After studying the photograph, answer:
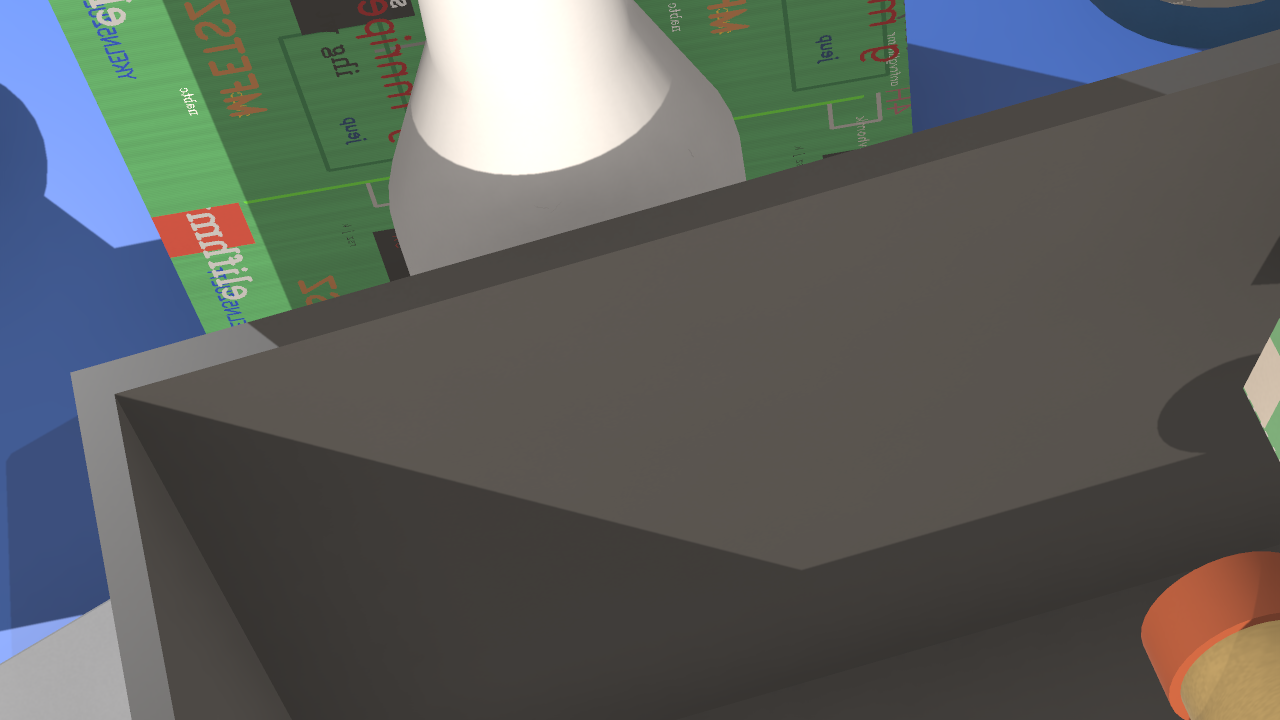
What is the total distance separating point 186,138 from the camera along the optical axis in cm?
55.5

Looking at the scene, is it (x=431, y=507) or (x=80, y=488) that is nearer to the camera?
(x=431, y=507)

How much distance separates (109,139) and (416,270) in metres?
0.218

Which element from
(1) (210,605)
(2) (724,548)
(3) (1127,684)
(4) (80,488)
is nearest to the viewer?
(1) (210,605)

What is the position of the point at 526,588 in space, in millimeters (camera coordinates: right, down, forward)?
(-20, 41, 507)

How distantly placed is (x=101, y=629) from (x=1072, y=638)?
194mm

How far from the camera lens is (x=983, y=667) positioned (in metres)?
0.566

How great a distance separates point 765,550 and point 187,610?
0.408 ft

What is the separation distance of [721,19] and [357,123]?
75mm

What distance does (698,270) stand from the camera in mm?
437

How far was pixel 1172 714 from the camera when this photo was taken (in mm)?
556

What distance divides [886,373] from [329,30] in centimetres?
13.1

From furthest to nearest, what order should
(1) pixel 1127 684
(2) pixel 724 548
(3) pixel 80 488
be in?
1. (3) pixel 80 488
2. (1) pixel 1127 684
3. (2) pixel 724 548

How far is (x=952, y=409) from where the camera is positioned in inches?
19.40

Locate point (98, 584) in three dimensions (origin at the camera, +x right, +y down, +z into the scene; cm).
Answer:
(-11.5, 4.8, 60.4)

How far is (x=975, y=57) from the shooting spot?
2.126ft

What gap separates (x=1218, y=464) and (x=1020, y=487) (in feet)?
0.136

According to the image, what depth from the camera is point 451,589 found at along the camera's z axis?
1.641 ft

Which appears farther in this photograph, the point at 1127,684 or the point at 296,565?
the point at 1127,684

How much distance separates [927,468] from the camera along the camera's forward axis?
0.508 metres

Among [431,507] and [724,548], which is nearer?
[431,507]

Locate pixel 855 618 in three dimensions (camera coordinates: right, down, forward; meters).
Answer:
(0.042, 0.050, 0.551)

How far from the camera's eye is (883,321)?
46.3 centimetres
